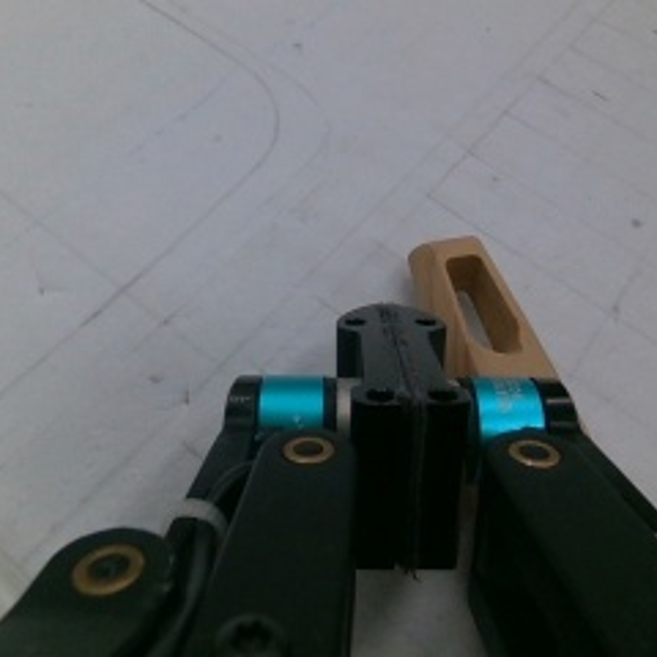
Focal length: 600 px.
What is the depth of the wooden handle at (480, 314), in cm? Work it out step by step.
True size: about 1.3 cm
Endpoints: (446, 335), (512, 297)
Size in pixels = sqrt((512 - 446)^2 + (335 - 297)^2) = 76 px
Distance = focal length * true size / size in pixels = 600 * 1.3 / 76 = 10.3 cm
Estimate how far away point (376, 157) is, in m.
0.143
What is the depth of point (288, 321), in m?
0.118
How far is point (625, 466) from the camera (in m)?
0.111
